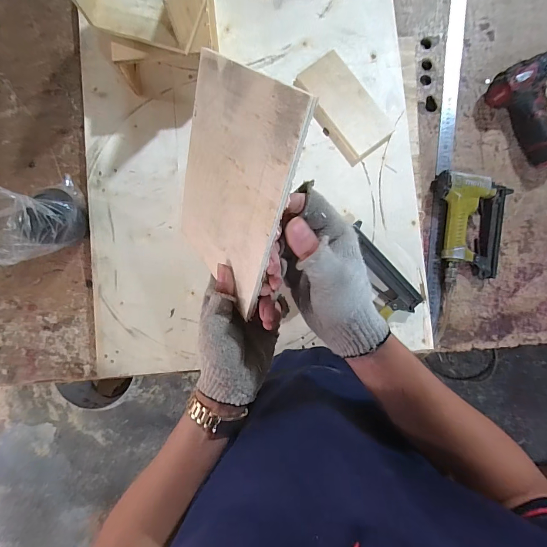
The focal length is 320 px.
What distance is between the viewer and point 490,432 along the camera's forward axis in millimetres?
324

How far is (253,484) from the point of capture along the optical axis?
0.30 meters

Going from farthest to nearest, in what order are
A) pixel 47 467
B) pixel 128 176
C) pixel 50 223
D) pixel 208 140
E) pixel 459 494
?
pixel 47 467 > pixel 128 176 > pixel 50 223 > pixel 208 140 > pixel 459 494

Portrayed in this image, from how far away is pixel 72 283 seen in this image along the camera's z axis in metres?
0.66

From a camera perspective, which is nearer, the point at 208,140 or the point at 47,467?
the point at 208,140

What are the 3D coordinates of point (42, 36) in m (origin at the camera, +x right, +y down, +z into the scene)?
(-0.474, -0.486, 0.667)

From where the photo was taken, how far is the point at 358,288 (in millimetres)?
282

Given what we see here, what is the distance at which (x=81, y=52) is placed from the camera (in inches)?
25.07

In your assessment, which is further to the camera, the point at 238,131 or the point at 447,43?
the point at 447,43

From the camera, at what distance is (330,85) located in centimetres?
62.5

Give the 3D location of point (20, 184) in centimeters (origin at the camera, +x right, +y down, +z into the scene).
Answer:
(-52.4, -18.6, 67.3)

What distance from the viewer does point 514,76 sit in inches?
23.85

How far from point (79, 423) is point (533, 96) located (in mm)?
1808

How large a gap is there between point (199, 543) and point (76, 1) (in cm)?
70.5

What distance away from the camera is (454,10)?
0.68 metres

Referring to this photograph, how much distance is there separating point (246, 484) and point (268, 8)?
80.1 cm

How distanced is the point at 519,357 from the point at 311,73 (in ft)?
4.48

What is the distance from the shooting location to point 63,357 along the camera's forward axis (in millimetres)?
649

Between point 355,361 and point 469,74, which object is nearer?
point 355,361

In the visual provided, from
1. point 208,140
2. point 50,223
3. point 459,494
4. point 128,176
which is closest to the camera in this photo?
point 459,494

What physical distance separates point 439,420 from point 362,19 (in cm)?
72.4

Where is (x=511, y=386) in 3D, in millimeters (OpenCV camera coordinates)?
(964, 459, 1311)

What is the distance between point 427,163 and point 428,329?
33.2cm
